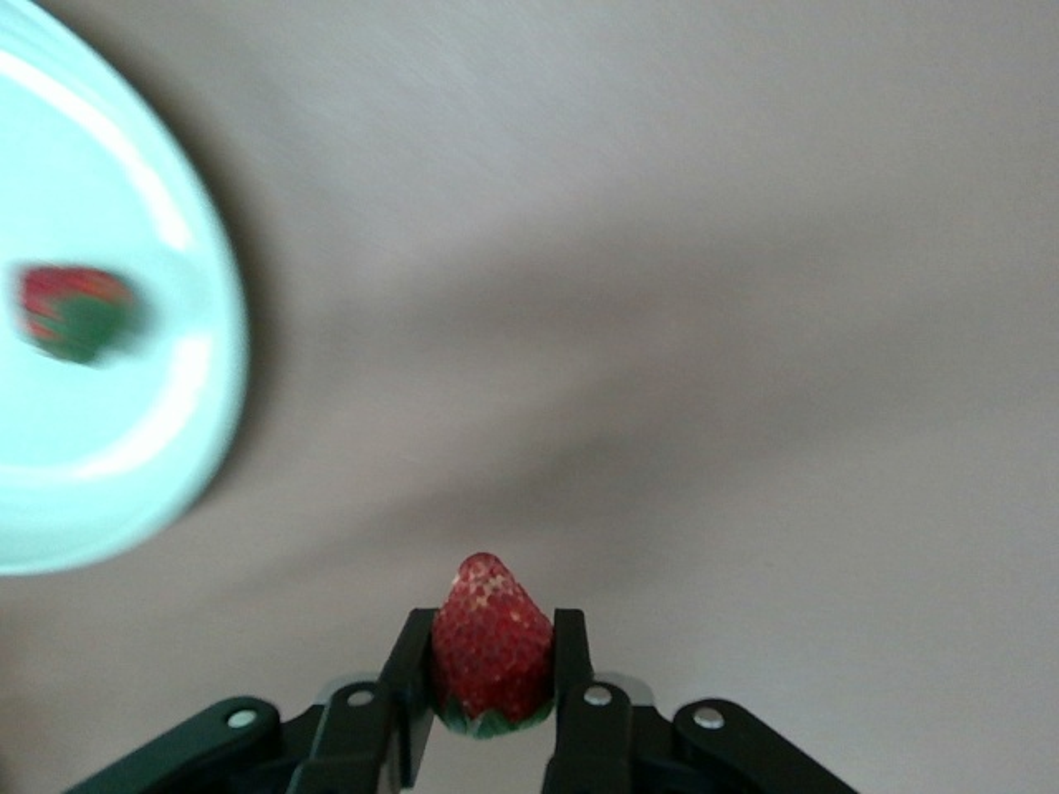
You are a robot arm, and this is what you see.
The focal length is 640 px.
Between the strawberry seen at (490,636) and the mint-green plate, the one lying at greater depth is the mint-green plate.
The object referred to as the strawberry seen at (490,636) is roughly 37 millimeters long.
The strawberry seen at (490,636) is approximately 26 millimeters in width.
